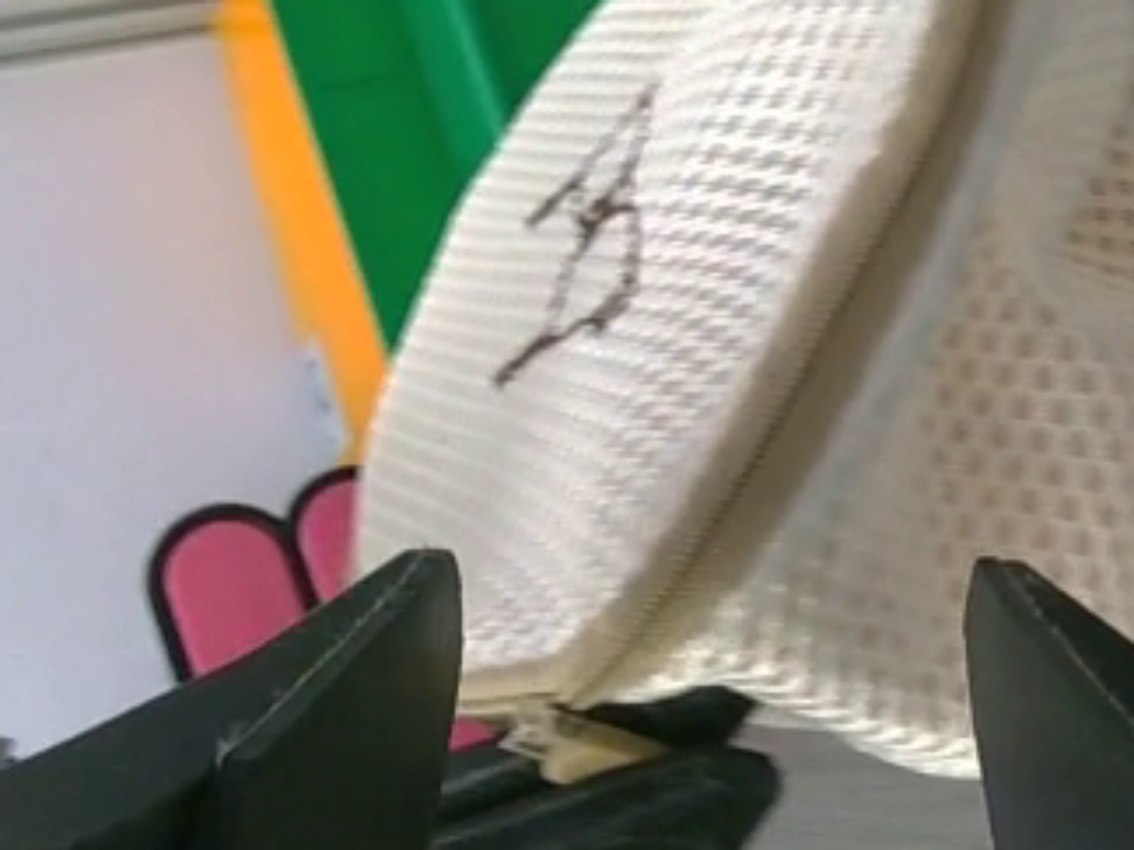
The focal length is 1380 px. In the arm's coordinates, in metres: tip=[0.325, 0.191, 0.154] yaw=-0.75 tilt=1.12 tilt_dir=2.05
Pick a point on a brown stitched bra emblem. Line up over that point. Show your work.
Brown stitched bra emblem: pixel (600, 211)
Spot straight below the gripper: (840, 551)
Error right in the picture ~ -0.081 m
Error up in the picture ~ 0.009 m
Picture right, in the arm's axes = (cos(yaw), sin(yaw)) = (cos(-0.75), sin(-0.75)) = (0.732, -0.682)
Picture up, in the arm's axes = (-sin(yaw), cos(yaw)) = (0.682, 0.732)
Move = error right * picture right + error up * picture up = -0.081 * (0.732, -0.682) + 0.009 * (0.682, 0.732) = (-0.053, 0.062) m
Target = tip + move = (0.325, 0.191) + (-0.053, 0.062) = (0.272, 0.253) m
Length of the move = sqrt((-0.053)**2 + 0.062**2) = 0.082 m
Already lined up (within 0.02 m)? 0.082 >= 0.02, so no
